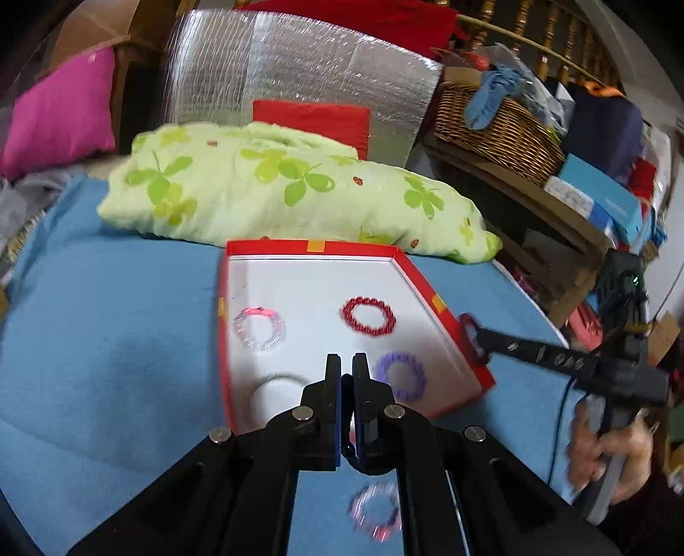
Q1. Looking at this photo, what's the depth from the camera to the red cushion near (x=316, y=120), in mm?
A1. 733 mm

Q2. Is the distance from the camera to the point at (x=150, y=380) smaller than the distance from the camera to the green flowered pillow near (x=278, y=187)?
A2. yes

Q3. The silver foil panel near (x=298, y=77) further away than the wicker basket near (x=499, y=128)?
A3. yes

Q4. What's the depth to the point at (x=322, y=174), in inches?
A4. 14.3 in

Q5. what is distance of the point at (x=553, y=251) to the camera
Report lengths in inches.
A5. 27.0 in

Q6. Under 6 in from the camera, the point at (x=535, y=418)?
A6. no

